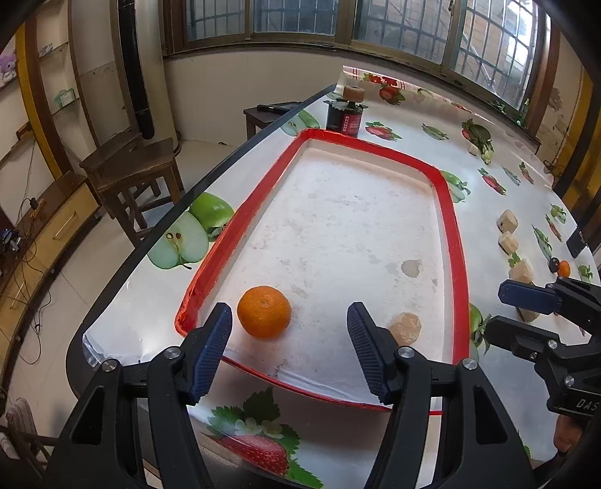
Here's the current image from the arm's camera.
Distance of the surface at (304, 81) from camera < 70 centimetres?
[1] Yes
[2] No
[2]
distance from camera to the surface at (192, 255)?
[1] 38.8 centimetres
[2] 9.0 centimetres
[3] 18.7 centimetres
[3]
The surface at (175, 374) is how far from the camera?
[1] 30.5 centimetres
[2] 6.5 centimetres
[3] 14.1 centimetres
[2]
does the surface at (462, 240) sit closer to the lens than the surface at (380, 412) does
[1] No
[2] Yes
[1]
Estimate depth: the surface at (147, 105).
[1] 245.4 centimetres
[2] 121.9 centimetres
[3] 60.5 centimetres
[2]
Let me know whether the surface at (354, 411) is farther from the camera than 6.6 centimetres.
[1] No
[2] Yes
[2]
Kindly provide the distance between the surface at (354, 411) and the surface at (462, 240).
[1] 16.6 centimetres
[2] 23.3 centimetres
[2]
